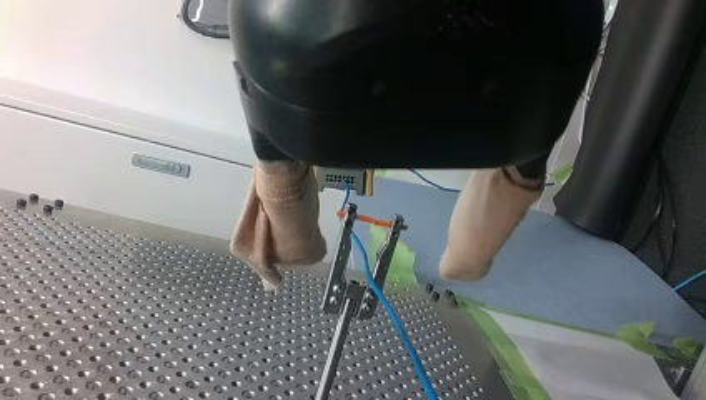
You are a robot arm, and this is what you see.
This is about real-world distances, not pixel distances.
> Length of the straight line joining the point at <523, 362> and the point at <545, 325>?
174 mm
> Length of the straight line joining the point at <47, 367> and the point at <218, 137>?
951 mm
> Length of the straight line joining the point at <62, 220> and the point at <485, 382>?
504 mm
